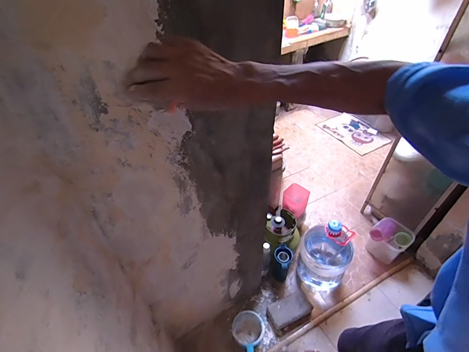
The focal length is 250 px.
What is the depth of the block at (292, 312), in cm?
128.9
